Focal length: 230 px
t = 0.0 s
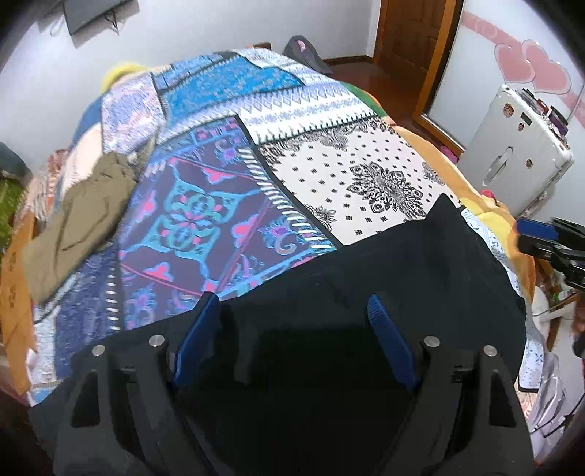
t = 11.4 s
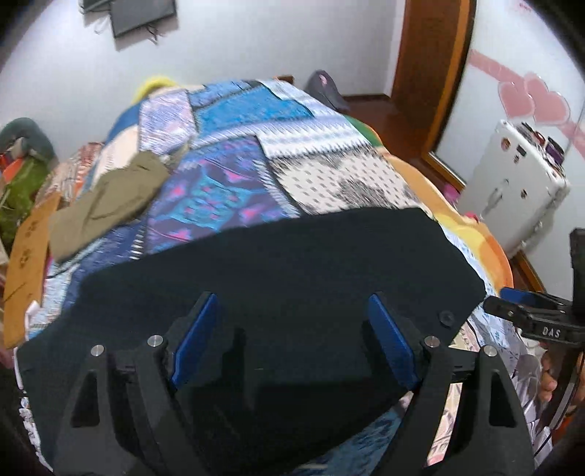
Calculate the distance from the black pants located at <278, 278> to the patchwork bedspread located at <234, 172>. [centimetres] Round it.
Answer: 22 cm.
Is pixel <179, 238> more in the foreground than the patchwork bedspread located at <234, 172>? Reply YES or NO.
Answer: YES.
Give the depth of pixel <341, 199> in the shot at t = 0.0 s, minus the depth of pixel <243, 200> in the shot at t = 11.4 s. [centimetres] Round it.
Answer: -7 cm.
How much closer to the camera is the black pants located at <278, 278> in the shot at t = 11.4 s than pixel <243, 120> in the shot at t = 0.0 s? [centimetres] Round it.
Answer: 10 cm.
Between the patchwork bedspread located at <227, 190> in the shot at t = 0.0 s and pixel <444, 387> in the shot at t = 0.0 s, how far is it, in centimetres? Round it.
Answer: 24 cm.
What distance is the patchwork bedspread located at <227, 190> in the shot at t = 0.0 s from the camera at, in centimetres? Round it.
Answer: 24 cm.
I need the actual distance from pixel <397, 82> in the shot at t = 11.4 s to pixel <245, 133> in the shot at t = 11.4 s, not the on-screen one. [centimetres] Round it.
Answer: 212 cm.
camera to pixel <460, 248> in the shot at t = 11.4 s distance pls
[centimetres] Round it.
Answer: 27 cm.
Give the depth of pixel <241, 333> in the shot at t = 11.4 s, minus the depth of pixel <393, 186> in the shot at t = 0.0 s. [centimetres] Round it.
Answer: -10 cm.
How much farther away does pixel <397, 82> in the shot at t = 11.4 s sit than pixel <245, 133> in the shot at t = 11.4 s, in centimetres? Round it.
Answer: 126 cm.
